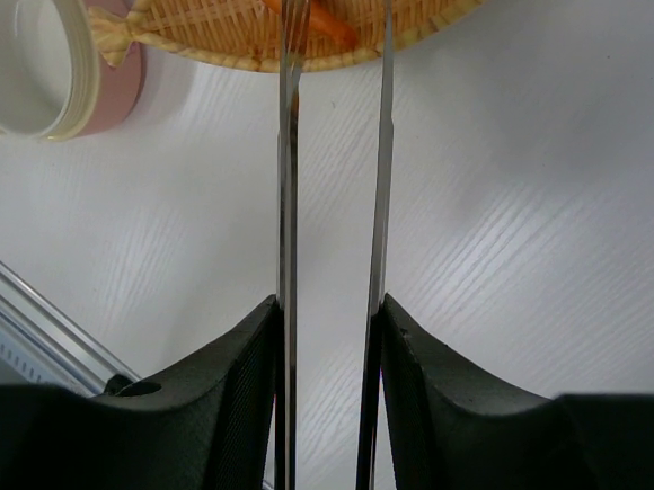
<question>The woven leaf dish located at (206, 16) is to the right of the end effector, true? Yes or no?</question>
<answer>No.</answer>
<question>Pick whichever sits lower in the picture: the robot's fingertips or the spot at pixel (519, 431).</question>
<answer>The spot at pixel (519, 431).</answer>
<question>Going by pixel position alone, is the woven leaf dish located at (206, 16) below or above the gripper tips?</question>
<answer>Above.</answer>
